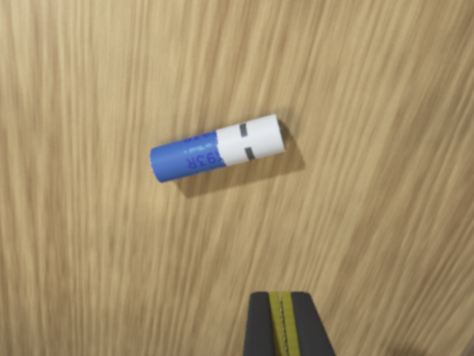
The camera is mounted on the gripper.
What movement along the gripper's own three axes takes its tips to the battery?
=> Left by 1.7cm / up by 0.3cm / forward by 6.8cm.
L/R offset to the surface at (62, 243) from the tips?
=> Left by 8.9cm.
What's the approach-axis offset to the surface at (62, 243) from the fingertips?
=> 8.4cm.
